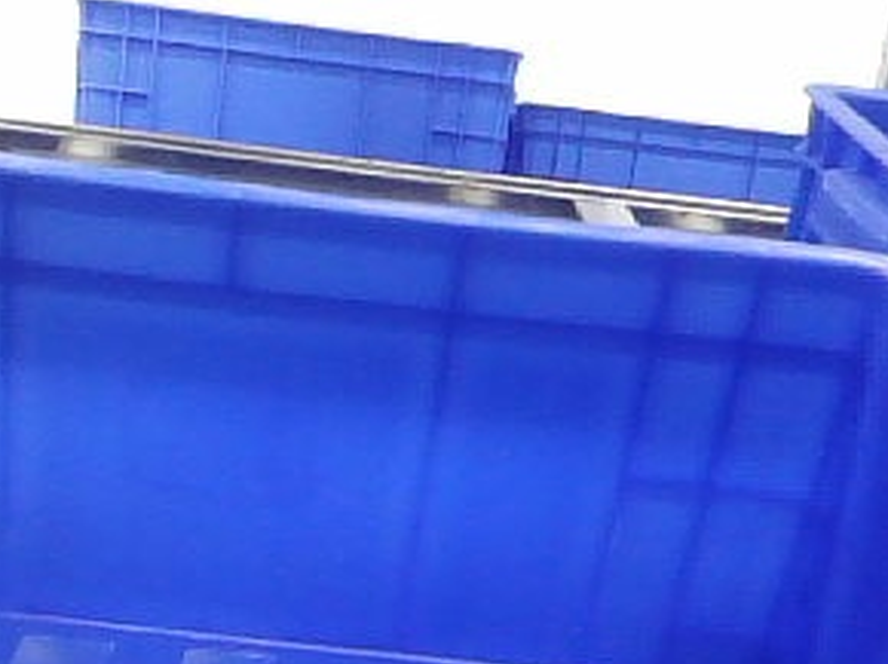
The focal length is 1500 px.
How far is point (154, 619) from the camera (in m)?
0.522
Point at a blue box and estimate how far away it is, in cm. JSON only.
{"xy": [206, 74], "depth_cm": 145.9}
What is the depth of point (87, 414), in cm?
48.8
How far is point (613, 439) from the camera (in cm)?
49.0
